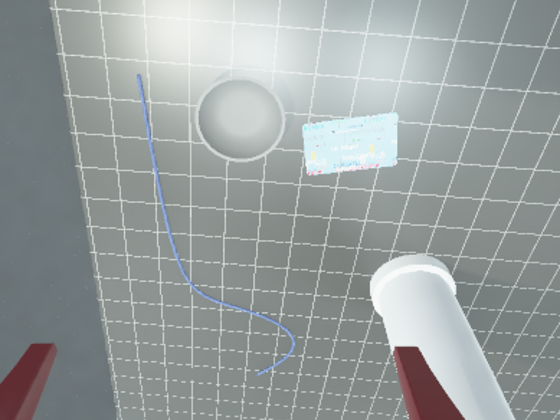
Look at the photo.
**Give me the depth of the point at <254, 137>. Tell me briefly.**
Roughly 0.403m.

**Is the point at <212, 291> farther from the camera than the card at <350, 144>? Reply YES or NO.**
YES

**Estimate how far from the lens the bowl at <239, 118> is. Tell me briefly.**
0.395m from the camera.

